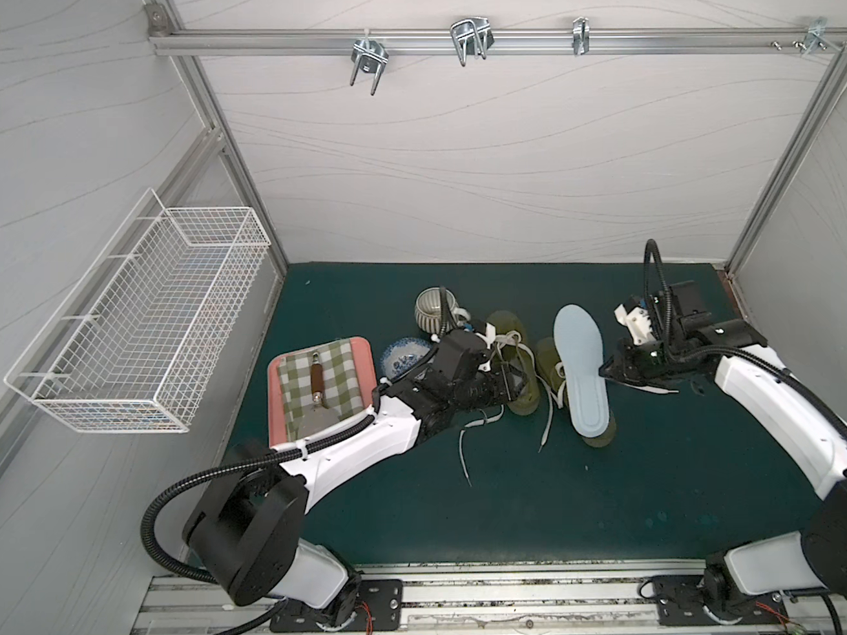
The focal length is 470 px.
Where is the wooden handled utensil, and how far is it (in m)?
(316, 368), 1.020 m
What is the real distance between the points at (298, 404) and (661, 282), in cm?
74.8
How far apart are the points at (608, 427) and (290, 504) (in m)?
0.527
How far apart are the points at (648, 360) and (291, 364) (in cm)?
75.2
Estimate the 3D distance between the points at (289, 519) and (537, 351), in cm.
67.4
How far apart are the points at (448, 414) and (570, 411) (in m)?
0.263
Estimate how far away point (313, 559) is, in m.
0.566
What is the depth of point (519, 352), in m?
0.985
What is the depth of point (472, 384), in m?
0.720
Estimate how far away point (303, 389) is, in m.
0.996
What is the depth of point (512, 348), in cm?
98.1
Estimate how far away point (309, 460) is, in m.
0.476
